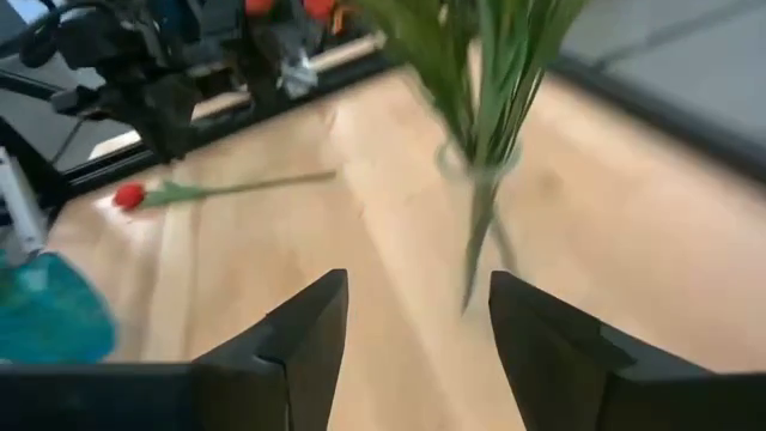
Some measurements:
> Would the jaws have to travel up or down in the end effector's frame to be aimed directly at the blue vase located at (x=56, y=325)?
down
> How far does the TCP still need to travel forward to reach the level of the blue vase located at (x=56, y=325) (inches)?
6.5 inches
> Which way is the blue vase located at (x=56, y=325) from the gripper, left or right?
left
